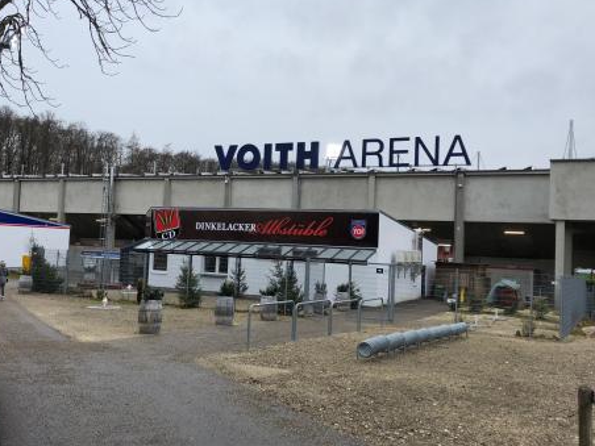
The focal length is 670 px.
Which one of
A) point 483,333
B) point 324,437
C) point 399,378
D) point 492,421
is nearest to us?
point 324,437

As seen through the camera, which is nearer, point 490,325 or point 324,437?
point 324,437

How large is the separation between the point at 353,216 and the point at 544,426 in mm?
22017

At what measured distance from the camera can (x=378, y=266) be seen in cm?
2970

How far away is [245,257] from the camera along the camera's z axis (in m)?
29.9

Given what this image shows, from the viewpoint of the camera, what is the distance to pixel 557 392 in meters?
10.8

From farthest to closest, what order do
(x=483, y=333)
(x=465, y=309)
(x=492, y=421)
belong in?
(x=465, y=309)
(x=483, y=333)
(x=492, y=421)

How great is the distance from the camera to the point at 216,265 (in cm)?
3375

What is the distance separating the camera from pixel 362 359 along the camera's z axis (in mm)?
12909

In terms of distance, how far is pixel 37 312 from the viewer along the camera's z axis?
20.0 metres

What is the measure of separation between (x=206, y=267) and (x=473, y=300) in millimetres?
13504

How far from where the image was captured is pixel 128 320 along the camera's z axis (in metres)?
19.1

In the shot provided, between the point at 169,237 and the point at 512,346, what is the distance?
21.6m

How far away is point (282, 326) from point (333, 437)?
37.7 ft

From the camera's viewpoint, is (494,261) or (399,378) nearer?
(399,378)

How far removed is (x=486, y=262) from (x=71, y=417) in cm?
4645

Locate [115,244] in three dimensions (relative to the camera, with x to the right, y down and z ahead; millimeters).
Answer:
(-16691, 1932, 60743)

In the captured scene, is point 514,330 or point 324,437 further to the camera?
point 514,330

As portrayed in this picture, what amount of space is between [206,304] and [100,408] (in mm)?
18841

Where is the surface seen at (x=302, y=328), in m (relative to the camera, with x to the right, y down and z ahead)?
(0.13, 2.95, 18.79)

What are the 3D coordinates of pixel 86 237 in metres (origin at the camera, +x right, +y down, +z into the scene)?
(-19.86, 1.37, 62.29)

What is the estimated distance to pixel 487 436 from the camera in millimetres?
7692

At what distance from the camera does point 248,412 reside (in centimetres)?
813
